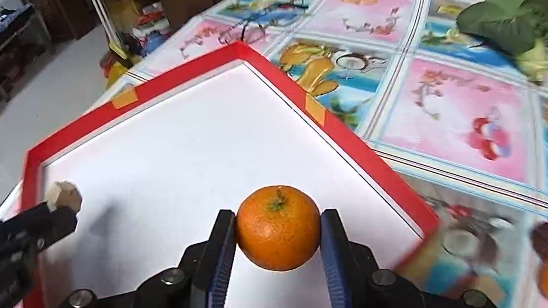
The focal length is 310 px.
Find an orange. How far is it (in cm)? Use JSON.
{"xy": [277, 219], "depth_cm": 10.7}
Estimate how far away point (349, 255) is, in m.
0.086
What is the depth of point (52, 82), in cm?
231.6
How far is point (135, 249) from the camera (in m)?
0.190
